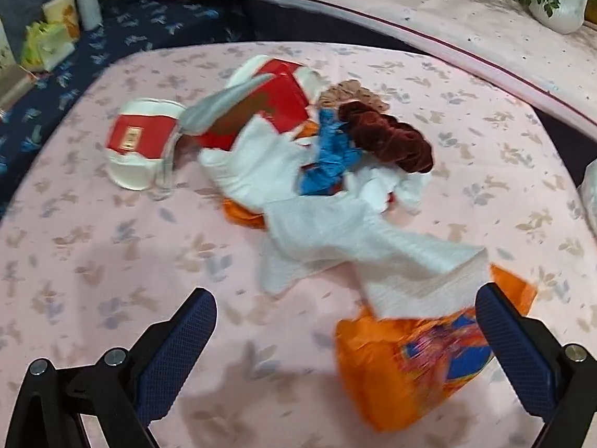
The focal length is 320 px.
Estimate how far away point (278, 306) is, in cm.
20.8
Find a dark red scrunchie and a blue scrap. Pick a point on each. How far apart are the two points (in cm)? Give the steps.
Dark red scrunchie: pixel (389, 134), depth ~ 22.2 cm
Blue scrap: pixel (329, 153), depth ~ 25.1 cm
Offset in the image plane ~ 4.4 cm
Depth offset = 25.1 - 22.2 = 2.9 cm
Distance = sqrt(offset in the image plane**2 + depth offset**2) = sqrt(4.4**2 + 2.9**2) = 5.3 cm
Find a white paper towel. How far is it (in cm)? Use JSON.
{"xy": [368, 246], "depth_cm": 17.5}
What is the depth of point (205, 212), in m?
0.247
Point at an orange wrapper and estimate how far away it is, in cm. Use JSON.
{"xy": [410, 366], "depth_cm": 18.0}
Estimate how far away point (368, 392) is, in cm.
15.3
